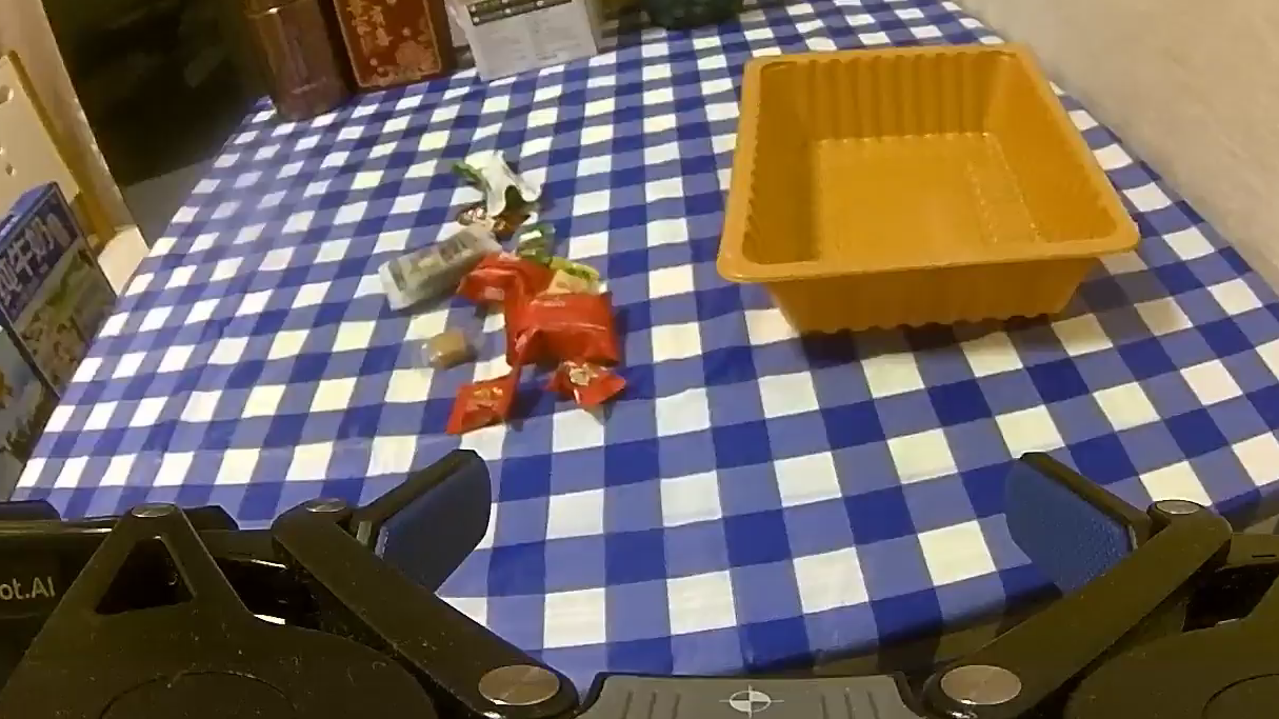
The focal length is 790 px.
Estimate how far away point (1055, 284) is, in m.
0.39
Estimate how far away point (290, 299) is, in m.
0.52
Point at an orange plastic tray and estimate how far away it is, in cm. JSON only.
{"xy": [928, 184], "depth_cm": 53.8}
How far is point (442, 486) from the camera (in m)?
0.10
